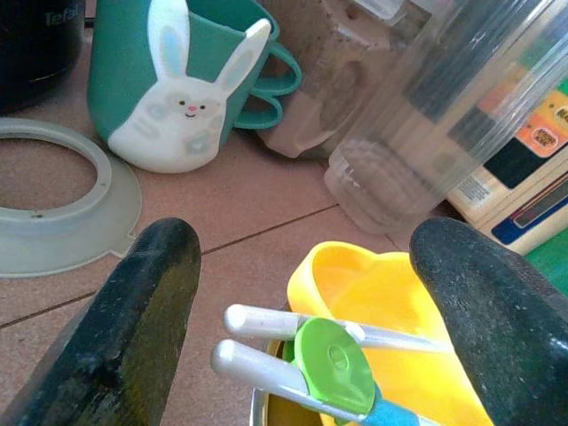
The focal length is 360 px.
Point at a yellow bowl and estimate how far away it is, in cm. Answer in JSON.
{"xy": [343, 281], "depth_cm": 15.8}
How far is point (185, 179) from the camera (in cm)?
21.3
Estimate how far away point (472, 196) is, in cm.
31.0
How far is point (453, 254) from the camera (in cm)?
8.2
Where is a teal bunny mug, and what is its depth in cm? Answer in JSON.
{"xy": [176, 68], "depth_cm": 15.3}
